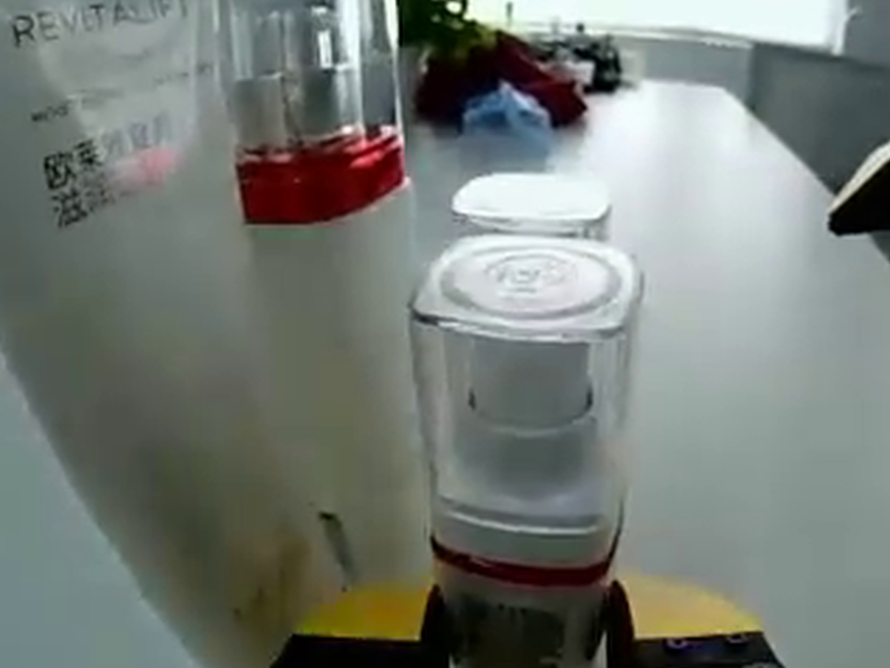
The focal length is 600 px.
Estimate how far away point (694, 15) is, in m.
1.849
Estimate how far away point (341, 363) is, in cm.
11.1
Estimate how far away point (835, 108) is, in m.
1.130
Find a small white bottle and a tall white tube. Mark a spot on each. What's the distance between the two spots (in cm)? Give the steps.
Small white bottle: at (520, 318), depth ≈ 7.2 cm
Tall white tube: at (141, 276), depth ≈ 6.4 cm
Offset in the image plane ≈ 4.8 cm
Depth offset = 7.2 - 6.4 = 0.8 cm
Total distance = sqrt(offset in the image plane^2 + depth offset^2) = sqrt(4.8^2 + 0.8^2) = 4.9 cm
